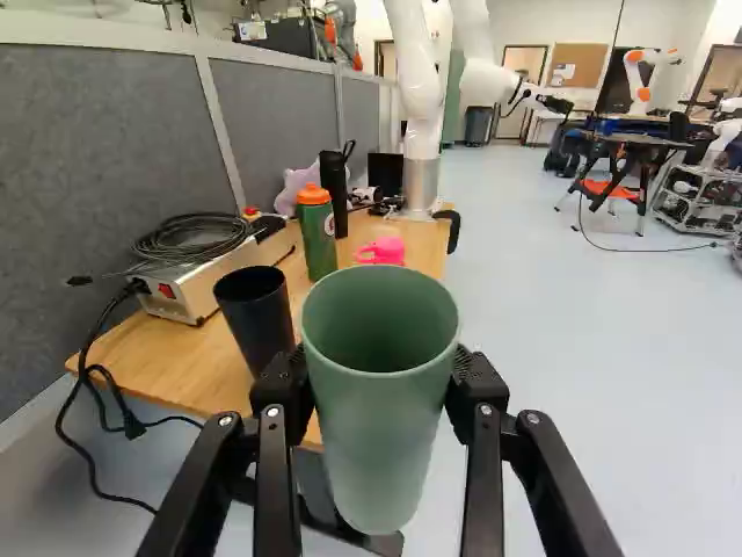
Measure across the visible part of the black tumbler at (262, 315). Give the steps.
Actual size ~ 7.7 cm
Endpoints: (231, 330), (289, 304)
Size in pixels = sqrt((289 - 231)**2 + (330 - 304)**2) = 64 px
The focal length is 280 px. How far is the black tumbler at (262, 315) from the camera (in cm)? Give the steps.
Depth = focal length * actual size / size in pixels = 280 * 7.7 / 64 = 33.7 cm
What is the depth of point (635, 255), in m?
2.32
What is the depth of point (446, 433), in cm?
105.8
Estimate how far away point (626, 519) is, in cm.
83.3
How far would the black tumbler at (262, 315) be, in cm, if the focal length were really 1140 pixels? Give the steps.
Depth = focal length * actual size / size in pixels = 1140 * 7.7 / 64 = 137.2 cm
